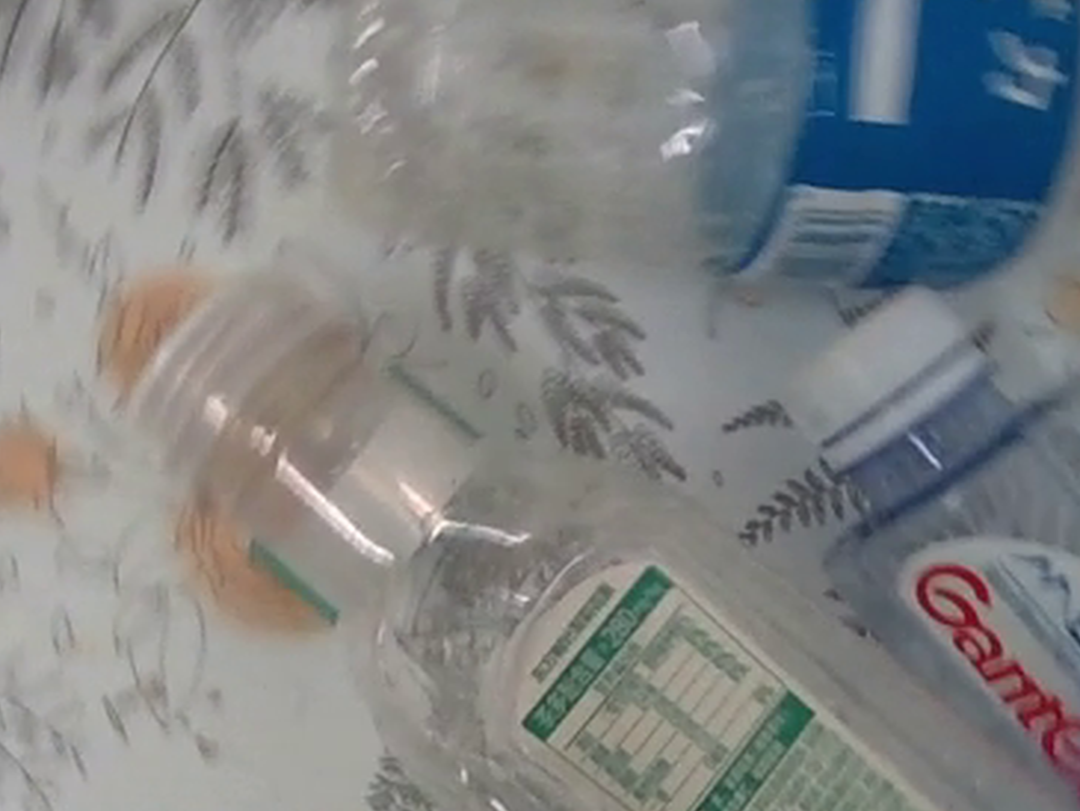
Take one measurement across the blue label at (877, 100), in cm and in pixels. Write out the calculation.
True size ≈ 5.5 cm
Edges: (721, 83), (1077, 122)
Apparent size = √((1077 − 721)² + (122 − 83)²) = 358 px
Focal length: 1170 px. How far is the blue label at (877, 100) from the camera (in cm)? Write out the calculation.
Depth = focal length × true size / apparent size = 1170 × 5.5 / 358 = 18.0 cm
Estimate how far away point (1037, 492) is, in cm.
17.9
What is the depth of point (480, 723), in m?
0.168
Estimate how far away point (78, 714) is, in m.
0.215
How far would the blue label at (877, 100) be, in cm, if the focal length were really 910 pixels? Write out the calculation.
Depth = focal length × true size / apparent size = 910 × 5.5 / 358 = 14.0 cm
